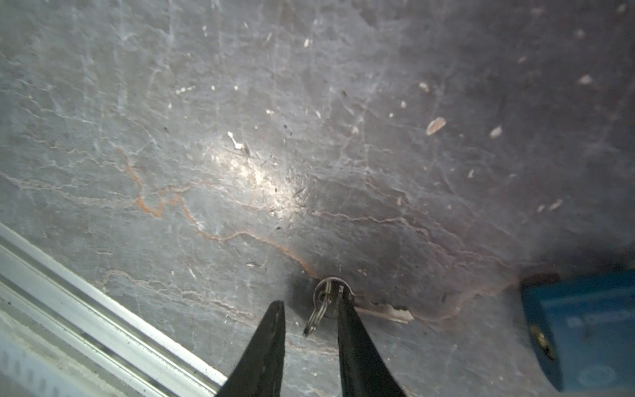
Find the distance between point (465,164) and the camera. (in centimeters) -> 7.8 cm.
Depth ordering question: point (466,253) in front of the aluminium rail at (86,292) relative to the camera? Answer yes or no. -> Yes.
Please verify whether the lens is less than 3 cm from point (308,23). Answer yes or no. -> No.
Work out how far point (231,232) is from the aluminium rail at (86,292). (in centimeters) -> 10.9 cm.
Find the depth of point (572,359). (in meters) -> 0.074 m.
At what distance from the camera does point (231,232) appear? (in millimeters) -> 102 mm.
